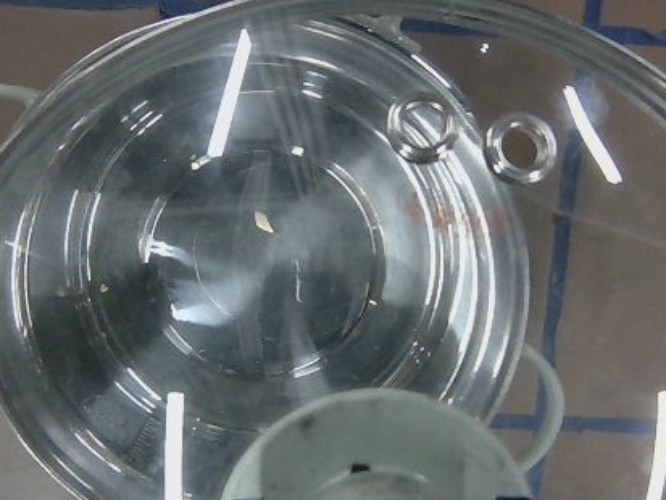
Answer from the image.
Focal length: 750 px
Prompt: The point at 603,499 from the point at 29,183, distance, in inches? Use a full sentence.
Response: From the point at 603,499 to the point at 29,183 it is 16.7 in.

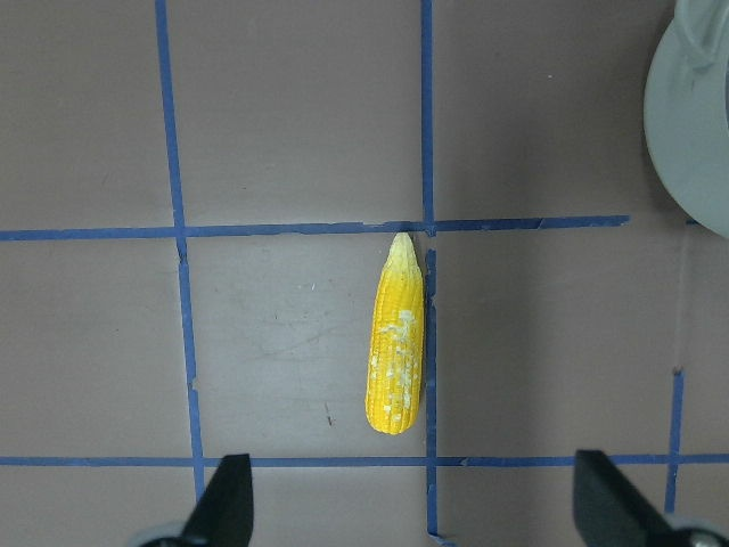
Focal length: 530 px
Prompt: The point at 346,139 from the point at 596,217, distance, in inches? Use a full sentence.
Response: From the point at 346,139 to the point at 596,217 it is 9.6 in.

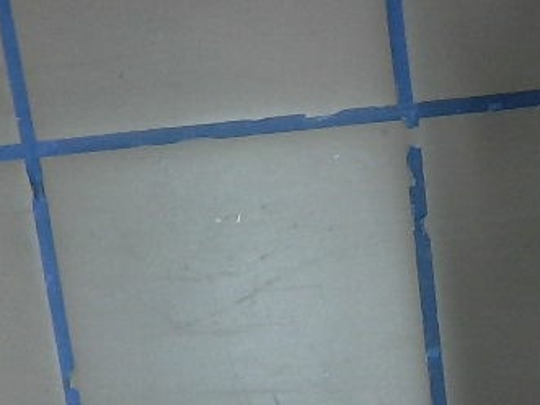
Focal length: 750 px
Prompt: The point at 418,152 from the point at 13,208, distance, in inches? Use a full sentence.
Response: From the point at 418,152 to the point at 13,208 it is 10.4 in.

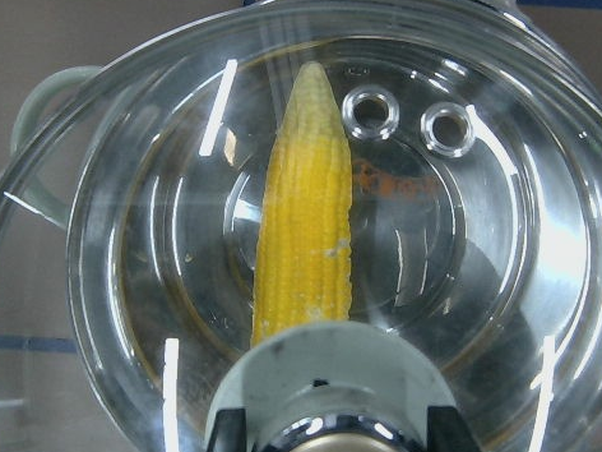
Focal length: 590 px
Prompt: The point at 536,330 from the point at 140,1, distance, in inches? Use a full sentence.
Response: From the point at 536,330 to the point at 140,1 it is 10.8 in.

